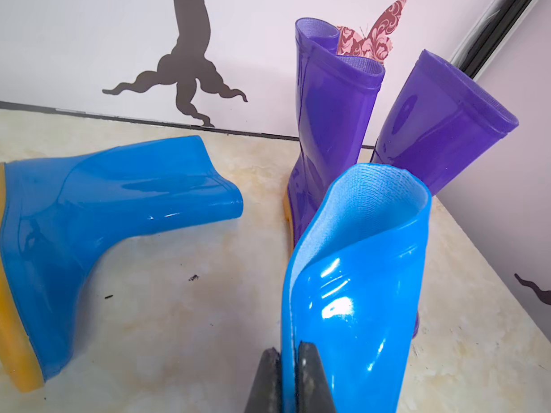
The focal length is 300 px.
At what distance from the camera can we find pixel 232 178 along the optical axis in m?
0.514

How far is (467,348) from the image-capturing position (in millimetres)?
436

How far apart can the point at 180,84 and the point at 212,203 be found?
0.269 metres

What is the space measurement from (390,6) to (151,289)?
0.633 m

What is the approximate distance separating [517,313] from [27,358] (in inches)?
26.79

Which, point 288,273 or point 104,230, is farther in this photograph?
point 104,230

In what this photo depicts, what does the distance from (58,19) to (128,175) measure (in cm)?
25.8

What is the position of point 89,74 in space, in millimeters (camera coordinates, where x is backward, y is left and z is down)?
(-502, 309, -206)

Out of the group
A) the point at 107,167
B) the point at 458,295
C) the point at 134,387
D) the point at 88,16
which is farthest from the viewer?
the point at 458,295

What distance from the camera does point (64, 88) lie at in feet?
1.649

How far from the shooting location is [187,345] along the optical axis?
1.056ft

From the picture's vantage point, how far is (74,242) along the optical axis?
1.017 feet

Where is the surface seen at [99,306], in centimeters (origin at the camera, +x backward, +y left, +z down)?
(-32.1, 18.3, 9.7)

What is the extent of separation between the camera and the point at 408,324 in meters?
0.153

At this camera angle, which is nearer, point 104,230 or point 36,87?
point 104,230

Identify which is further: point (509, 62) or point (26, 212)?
point (509, 62)

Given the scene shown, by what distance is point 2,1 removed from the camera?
41.9 centimetres

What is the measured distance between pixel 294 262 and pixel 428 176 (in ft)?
0.981

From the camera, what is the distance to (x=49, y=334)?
0.774ft

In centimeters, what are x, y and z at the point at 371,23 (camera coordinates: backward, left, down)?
(-59.3, -19.5, -34.7)

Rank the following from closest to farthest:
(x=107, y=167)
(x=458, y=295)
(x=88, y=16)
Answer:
(x=107, y=167), (x=88, y=16), (x=458, y=295)

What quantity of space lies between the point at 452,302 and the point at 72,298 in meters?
0.525

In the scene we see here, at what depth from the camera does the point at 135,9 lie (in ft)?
1.534
